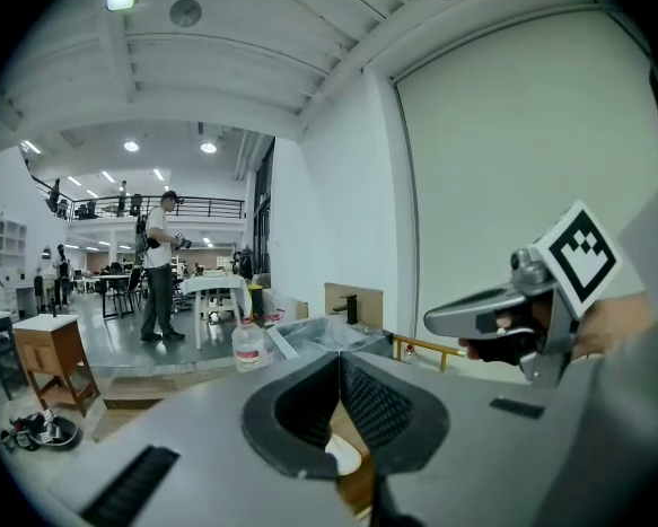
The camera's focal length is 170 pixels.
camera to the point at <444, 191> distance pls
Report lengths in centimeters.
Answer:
Somewhere near 75.1 centimeters.
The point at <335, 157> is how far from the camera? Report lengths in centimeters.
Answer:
Looks like 124.0 centimeters.
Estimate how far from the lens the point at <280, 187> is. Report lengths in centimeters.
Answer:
I'd say 239.9 centimeters.
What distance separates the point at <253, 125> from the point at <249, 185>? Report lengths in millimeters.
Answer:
I'd say 4943 millimeters.
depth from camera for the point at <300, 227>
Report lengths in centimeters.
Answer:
Looks like 178.7 centimeters.
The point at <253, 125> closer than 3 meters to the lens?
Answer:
Yes.
